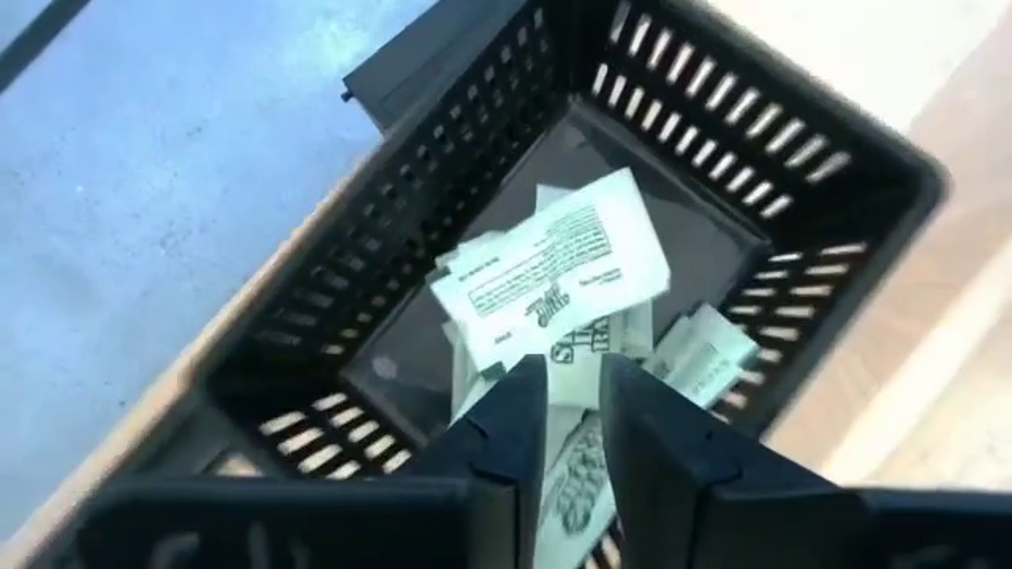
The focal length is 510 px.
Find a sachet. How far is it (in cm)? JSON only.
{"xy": [554, 269], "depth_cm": 14.3}
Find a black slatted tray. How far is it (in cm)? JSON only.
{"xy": [743, 128], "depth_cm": 14.3}
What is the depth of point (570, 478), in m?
0.15
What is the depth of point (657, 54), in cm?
14.4
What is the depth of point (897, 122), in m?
0.17
